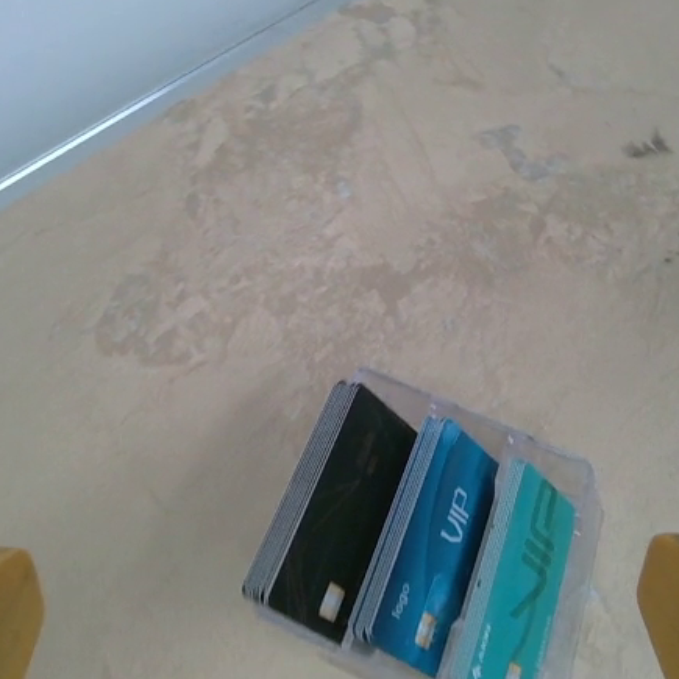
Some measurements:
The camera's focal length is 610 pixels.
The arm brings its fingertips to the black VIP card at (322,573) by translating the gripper 3 millimeters left, 94 millimeters down and 87 millimeters forward.
